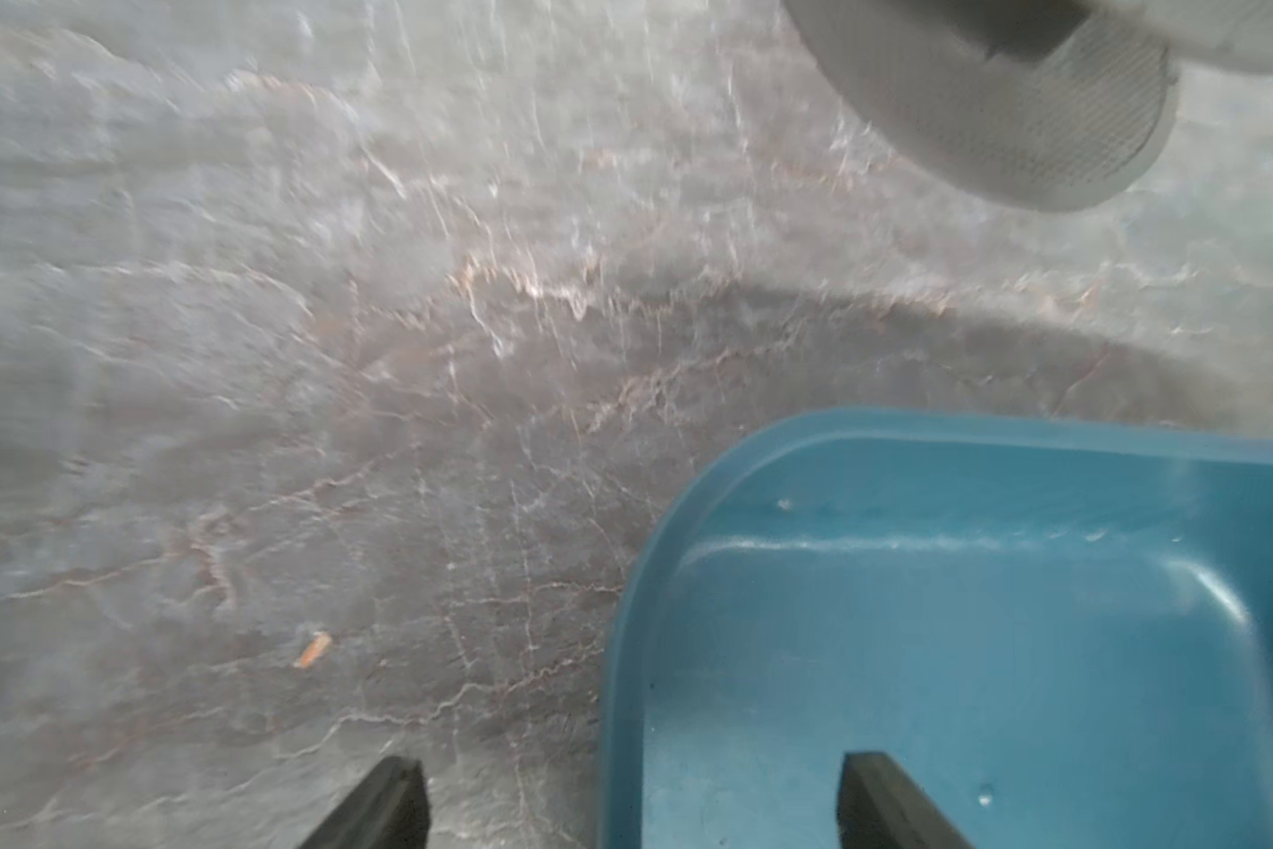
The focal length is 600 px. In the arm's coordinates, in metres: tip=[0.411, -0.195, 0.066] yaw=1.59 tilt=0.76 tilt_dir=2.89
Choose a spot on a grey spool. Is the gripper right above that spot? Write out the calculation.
Grey spool: pixel (1040, 125)
Where the gripper would land: (565, 731)
Offset right in the picture ≈ 0.181 m
Offset up in the picture ≈ 0.199 m
Picture right, in the arm's axes = (cos(yaw), sin(yaw)) = (cos(1.59), sin(1.59)) = (-0.019, 1.000)
Picture up, in the arm's axes = (-sin(yaw), cos(yaw)) = (-1.000, -0.019)
Move = offset right × picture right + offset up × picture up = 0.181 × (-0.019, 1.000) + 0.199 × (-1.000, -0.019) = (-0.202, 0.177) m
Goal = tip + move = (0.411, -0.195) + (-0.202, 0.177) = (0.209, -0.018) m
Distance to move = √((-0.202)² + 0.177²) = 0.269 m
Lined up (within 0.02 m)? 0.269 ≥ 0.02, so no
